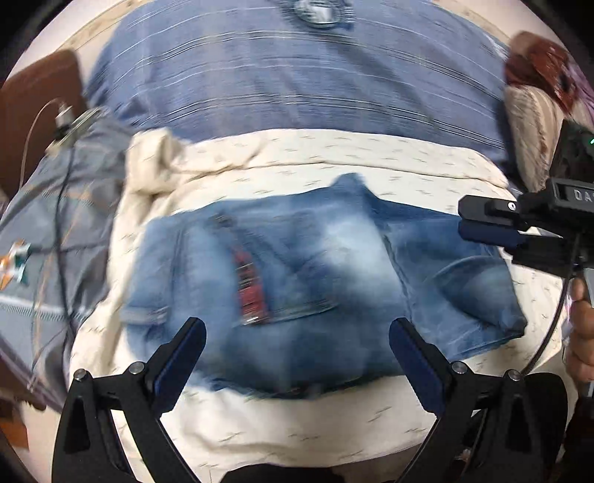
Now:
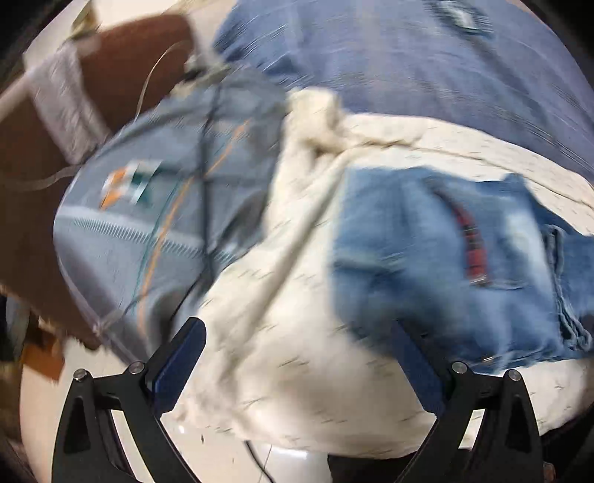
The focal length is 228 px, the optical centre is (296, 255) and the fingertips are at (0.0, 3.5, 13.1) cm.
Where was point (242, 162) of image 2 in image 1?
[87, 226]
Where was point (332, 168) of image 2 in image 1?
[155, 216]
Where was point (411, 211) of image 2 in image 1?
[184, 260]
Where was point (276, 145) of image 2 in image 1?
[117, 199]
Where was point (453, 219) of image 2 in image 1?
[229, 259]
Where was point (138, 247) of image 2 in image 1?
[26, 319]
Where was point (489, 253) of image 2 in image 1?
[271, 285]
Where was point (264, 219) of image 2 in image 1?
[107, 276]
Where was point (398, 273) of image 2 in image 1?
[165, 325]
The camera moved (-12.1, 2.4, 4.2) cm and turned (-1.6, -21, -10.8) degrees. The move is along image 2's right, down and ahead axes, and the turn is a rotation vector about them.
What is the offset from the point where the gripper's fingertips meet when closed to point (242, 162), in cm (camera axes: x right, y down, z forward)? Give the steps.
Same point in image 1: (87, 226)
Lens distortion: too large to triangulate
Depth by eye ≈ 26.5 cm
Right of the camera ≈ -6.8 cm
Down from the camera ≈ -11.6 cm
From the fingertips = (right, down, depth) - fingertips = (-6.8, -11.6, 26.5) - (0.0, 3.5, 13.1) = (-6.8, -15.1, 13.4) cm
Is that point where the fingertips would close? no
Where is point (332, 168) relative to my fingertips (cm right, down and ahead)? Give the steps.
Same point in image 1: (155, 216)
Lens distortion: too large to triangulate
Depth by eye ≈ 29.0 cm
Right of the camera ≈ 4.9 cm
Down from the camera ≈ -11.8 cm
From the fingertips = (right, down, depth) - fingertips = (4.9, -11.8, 29.0) - (0.0, 3.5, 13.1) = (4.9, -15.3, 15.9) cm
Is that point where the fingertips would close? no
